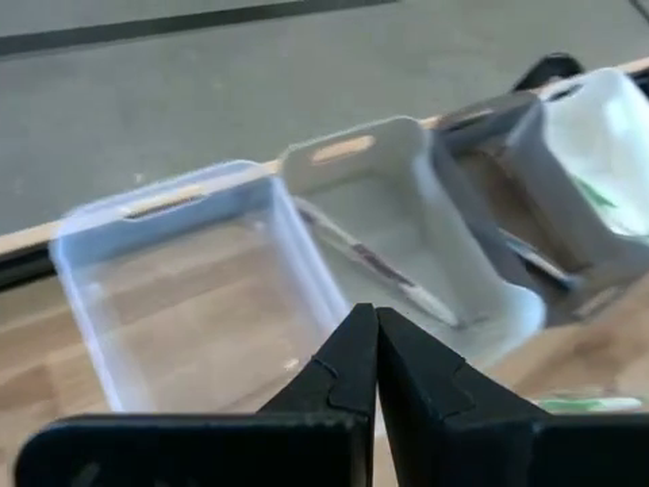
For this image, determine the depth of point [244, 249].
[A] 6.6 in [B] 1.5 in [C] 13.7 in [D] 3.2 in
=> C
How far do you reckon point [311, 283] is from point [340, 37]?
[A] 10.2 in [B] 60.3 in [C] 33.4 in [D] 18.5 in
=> B
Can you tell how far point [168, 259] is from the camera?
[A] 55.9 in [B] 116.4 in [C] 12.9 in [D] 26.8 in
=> C
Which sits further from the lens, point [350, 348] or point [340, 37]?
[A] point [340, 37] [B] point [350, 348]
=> A
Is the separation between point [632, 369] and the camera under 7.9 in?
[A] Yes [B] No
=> B
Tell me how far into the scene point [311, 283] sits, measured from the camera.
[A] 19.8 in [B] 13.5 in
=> B
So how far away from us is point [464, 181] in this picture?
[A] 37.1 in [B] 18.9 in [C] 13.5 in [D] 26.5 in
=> C
